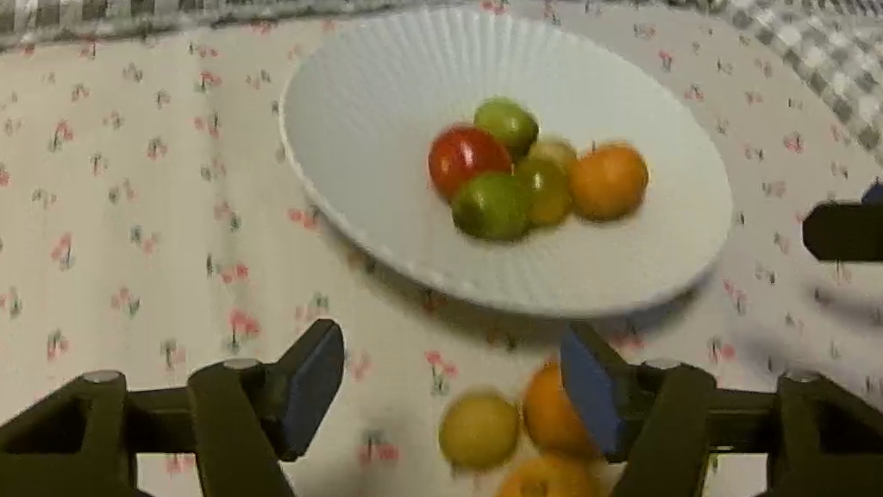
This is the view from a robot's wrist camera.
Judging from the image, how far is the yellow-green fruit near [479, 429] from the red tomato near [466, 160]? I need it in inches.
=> 4.8 in.
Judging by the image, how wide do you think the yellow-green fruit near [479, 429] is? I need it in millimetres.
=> 28 mm.
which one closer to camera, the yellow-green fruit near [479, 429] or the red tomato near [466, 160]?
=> The yellow-green fruit.
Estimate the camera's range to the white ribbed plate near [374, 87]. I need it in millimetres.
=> 320 mm.
